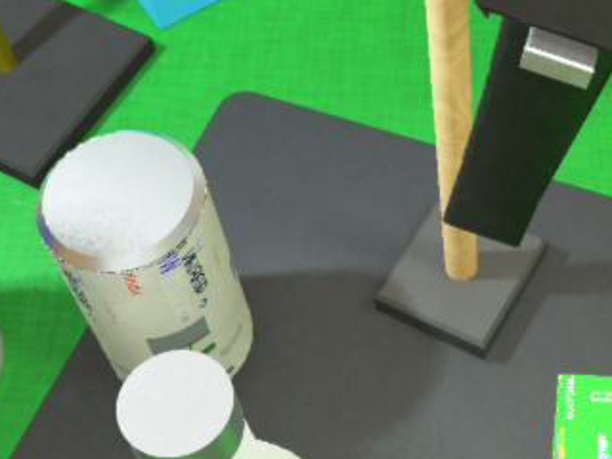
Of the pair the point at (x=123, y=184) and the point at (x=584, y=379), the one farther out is the point at (x=123, y=184).
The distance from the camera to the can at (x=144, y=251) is fifty centimetres.
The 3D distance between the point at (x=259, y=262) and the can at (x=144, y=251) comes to fourteen centimetres.
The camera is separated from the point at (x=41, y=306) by sixty-four centimetres.
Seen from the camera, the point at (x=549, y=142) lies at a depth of thirty-two centimetres.
